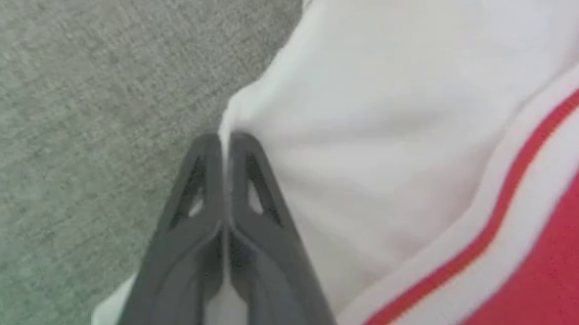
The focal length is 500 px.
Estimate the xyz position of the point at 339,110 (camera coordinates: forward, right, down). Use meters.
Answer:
(0.106, 0.010, -0.011)

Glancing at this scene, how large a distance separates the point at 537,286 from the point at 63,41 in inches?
4.29

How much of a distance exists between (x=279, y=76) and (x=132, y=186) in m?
0.037

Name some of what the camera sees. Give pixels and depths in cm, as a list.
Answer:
- white sleeve [461,58]: 11.0 cm

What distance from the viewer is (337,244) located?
0.346ft

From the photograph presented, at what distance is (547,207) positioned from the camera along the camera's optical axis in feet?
0.362

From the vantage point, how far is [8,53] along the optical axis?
0.098 m

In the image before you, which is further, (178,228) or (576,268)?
(576,268)

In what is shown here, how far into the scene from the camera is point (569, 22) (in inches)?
4.48

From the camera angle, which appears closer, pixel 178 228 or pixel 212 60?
pixel 178 228

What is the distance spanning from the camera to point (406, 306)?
103 mm

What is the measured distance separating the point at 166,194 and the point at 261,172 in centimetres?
2.3

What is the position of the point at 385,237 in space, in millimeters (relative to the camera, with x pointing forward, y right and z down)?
(107, 19, 15)

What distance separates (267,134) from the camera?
0.103 metres

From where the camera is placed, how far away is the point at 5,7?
99 mm

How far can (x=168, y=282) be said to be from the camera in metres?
0.069

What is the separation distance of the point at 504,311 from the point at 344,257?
1.29 inches
